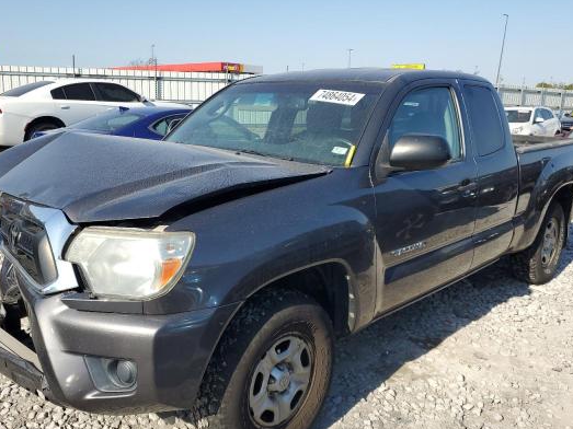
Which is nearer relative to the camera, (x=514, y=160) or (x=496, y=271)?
(x=514, y=160)

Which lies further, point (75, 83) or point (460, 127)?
point (75, 83)

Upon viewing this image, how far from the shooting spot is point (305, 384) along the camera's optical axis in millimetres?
2619

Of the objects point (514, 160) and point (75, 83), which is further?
point (75, 83)

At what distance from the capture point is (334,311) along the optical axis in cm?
279

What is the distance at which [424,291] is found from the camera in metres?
3.44

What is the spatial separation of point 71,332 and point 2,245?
3.12 ft

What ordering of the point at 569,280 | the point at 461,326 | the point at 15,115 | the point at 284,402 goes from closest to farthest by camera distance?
the point at 284,402 < the point at 461,326 < the point at 569,280 < the point at 15,115

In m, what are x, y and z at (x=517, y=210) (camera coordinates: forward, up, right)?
(4.34, 0.03, 1.82)

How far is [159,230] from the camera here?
80.4 inches

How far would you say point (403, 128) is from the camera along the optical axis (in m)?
3.24

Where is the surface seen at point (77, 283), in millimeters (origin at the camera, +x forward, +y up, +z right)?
(2051, -266, -800)

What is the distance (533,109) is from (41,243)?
17.3 m

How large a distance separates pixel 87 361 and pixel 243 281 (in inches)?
26.2

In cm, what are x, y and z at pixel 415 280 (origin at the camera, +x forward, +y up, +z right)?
(325, -40, 77)

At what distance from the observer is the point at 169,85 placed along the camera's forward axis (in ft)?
73.7

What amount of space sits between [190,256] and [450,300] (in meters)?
3.28

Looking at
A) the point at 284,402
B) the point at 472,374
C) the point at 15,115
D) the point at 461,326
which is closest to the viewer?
the point at 284,402

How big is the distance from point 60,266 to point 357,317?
4.82 ft

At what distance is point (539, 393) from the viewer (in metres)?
3.31

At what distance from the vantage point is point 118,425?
275cm

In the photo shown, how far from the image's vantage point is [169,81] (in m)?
22.4

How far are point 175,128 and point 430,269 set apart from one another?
1.96 metres
